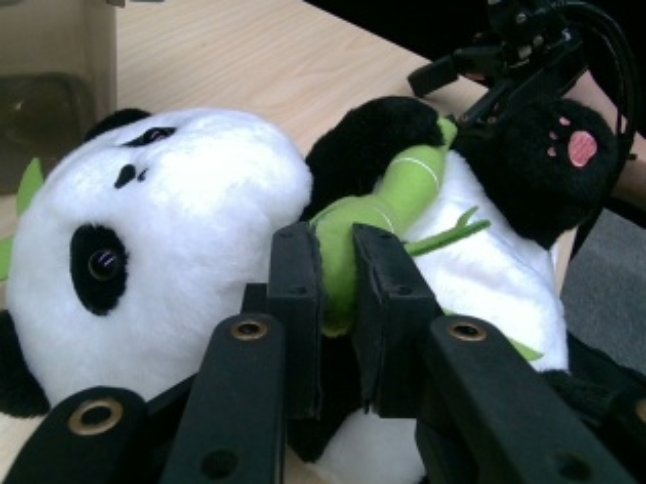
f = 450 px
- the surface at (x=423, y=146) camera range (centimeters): 16.1
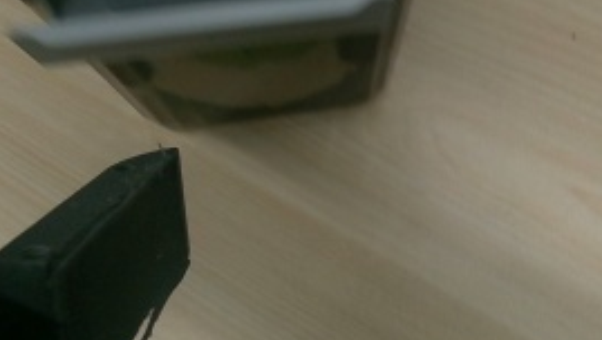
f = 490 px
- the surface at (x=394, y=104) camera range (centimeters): 23.3
